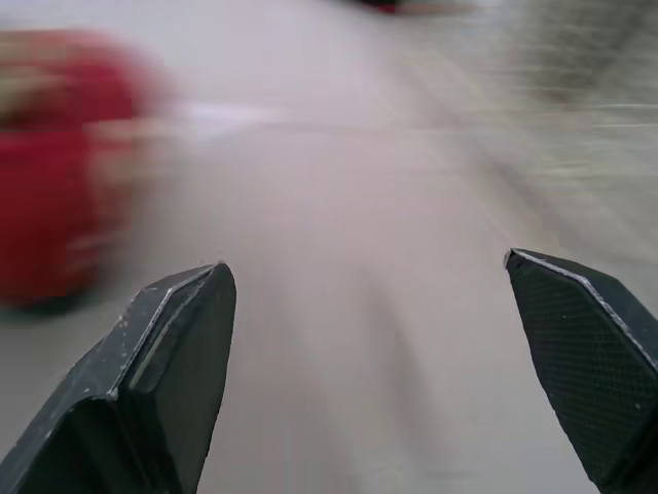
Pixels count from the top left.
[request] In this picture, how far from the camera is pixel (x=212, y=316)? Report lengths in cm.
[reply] Somewhere near 8 cm.
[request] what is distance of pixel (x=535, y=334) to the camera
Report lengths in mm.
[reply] 89 mm or so.
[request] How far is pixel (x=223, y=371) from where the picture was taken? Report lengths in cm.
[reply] Estimated at 9 cm.
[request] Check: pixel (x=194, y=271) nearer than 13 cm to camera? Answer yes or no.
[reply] yes
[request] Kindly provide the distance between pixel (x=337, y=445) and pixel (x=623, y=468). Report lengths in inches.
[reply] The distance is about 3 in.
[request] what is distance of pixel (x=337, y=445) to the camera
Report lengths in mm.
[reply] 125 mm.
